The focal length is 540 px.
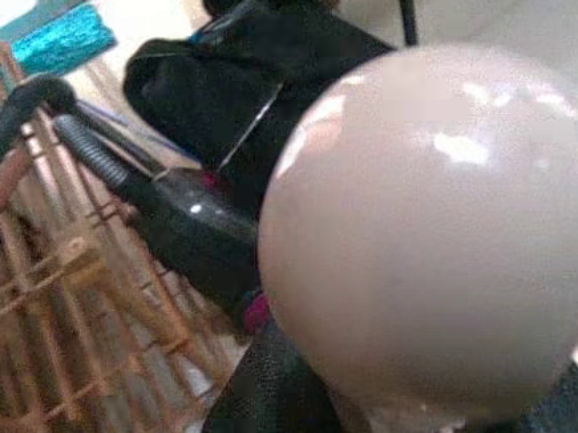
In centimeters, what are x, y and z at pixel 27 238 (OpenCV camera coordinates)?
(-27.9, 2.5, 61.2)

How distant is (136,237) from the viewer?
796 mm

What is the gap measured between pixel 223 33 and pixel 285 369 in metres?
1.070

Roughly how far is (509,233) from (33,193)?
64.6cm

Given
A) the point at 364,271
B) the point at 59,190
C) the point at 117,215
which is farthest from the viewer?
the point at 117,215

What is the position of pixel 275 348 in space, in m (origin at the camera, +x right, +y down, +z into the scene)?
(-0.002, 0.017, 0.068)

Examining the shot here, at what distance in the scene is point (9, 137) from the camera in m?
0.652

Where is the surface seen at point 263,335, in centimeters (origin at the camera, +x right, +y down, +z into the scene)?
(-0.3, 1.6, 7.3)

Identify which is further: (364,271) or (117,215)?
(117,215)

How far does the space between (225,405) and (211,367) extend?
67.7 cm

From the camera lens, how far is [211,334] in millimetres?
902

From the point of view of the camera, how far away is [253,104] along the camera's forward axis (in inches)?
31.65

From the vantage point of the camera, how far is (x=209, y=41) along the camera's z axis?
105.4 centimetres

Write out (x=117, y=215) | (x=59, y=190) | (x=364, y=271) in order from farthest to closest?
(x=117, y=215) → (x=59, y=190) → (x=364, y=271)

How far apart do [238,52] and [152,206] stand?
0.292 m

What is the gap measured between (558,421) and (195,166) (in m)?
0.790

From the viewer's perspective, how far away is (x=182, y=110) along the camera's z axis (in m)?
0.820

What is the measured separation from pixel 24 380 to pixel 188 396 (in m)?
0.239

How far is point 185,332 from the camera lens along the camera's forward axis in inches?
24.98

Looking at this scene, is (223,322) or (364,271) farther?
(223,322)

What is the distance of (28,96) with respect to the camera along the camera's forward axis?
2.276 ft

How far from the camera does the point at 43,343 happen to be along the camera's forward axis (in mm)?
724

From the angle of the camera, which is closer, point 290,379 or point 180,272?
point 290,379
